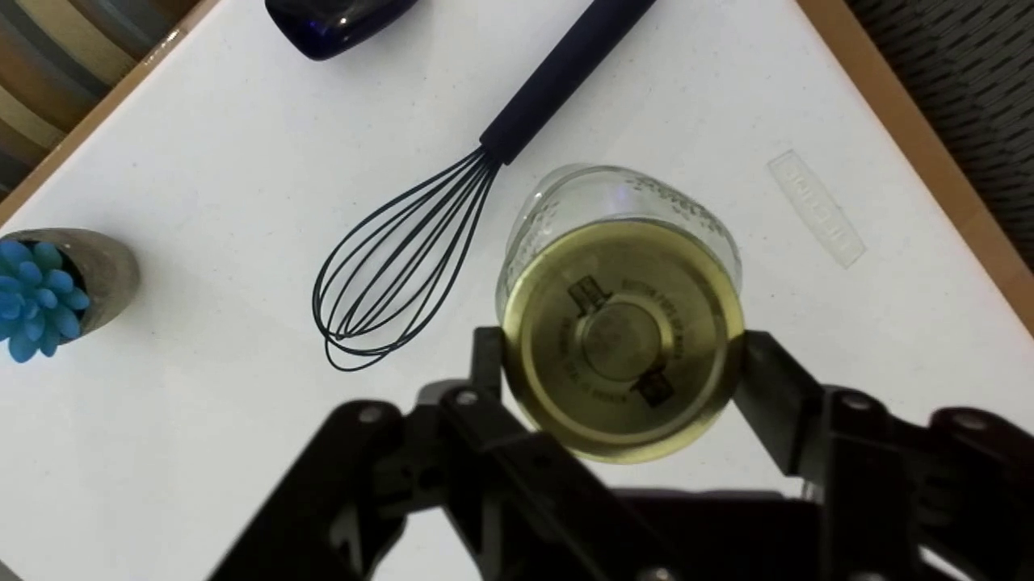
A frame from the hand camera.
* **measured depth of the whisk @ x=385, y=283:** 35.4 centimetres.
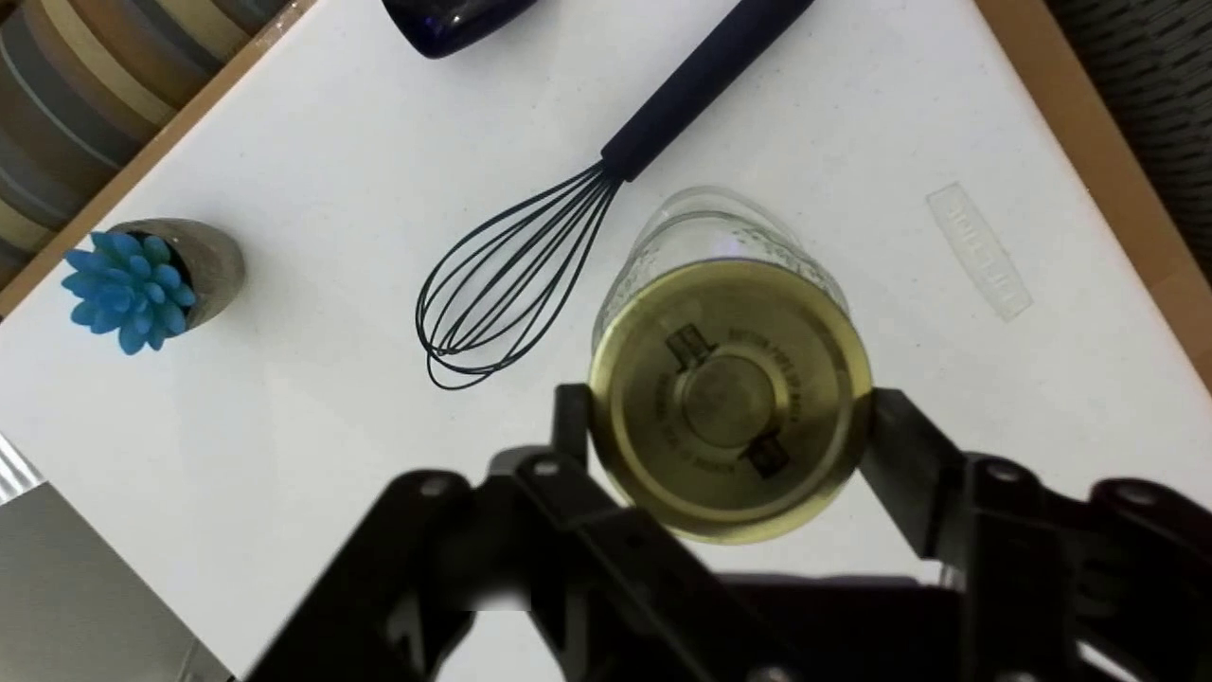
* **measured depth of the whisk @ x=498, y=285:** 38.6 centimetres.
